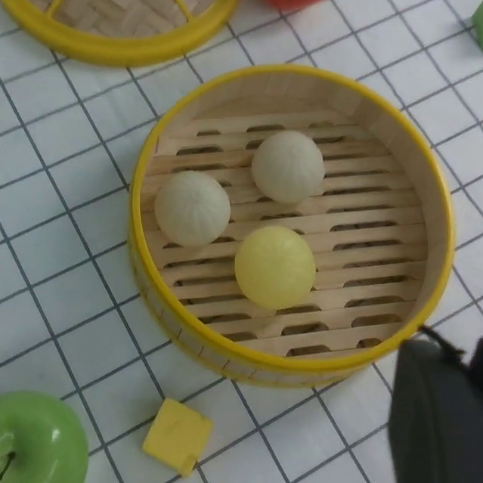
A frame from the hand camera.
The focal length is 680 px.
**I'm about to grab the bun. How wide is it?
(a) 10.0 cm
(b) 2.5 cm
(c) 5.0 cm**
(c) 5.0 cm

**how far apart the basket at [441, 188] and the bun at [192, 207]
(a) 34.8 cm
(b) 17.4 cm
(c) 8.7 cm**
(b) 17.4 cm

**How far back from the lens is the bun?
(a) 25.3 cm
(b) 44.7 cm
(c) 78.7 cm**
(b) 44.7 cm

